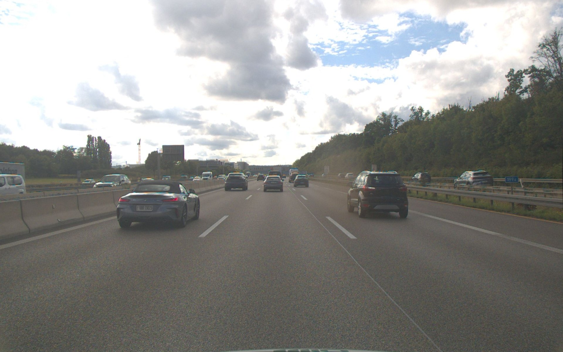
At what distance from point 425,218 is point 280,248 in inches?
316

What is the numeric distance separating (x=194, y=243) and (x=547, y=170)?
4013cm

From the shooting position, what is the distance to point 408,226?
1390 centimetres

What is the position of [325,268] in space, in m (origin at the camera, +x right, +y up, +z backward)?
(0.64, -1.48, -7.73)

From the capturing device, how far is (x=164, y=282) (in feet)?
22.1

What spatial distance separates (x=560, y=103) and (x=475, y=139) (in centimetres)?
1656

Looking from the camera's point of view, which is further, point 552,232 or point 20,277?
point 552,232

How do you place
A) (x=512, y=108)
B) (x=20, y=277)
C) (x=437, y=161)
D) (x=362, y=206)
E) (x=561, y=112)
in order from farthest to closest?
(x=437, y=161) → (x=512, y=108) → (x=561, y=112) → (x=362, y=206) → (x=20, y=277)

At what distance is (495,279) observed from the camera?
6.97m

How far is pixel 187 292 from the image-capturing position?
6094 mm

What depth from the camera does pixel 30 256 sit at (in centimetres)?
888

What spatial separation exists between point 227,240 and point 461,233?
19.8ft

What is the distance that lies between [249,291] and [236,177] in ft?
122

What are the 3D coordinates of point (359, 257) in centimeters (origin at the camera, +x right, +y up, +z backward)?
(133, -147, -858)

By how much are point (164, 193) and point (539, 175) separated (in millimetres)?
40415

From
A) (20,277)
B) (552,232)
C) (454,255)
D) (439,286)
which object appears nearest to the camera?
(439,286)

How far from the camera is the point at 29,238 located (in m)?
11.5

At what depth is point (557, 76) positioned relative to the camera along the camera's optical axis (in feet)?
185

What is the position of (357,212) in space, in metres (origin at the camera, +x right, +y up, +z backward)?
(2.82, -1.49, -18.66)

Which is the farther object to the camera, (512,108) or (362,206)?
(512,108)

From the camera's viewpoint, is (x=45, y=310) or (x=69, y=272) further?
(x=69, y=272)

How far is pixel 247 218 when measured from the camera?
16.5 m

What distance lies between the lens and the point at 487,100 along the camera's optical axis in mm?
75994
